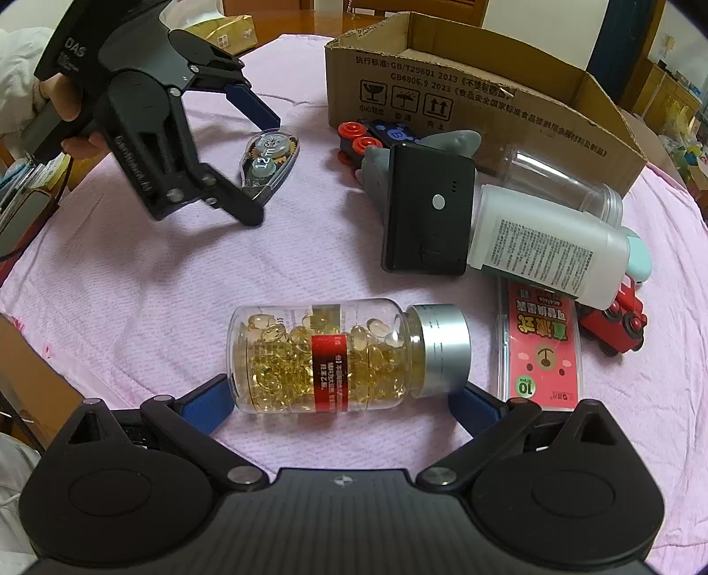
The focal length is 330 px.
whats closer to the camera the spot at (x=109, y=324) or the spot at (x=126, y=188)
spot at (x=109, y=324)

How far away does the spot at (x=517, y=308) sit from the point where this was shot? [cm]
16.0

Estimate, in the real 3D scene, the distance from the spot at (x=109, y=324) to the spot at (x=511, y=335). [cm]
22.6

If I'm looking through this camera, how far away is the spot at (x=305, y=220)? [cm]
19.8

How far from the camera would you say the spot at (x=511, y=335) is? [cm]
15.3

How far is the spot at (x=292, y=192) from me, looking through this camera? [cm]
20.9

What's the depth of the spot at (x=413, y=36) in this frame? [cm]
32.1

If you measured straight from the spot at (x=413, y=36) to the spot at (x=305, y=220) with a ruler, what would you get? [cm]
34.4

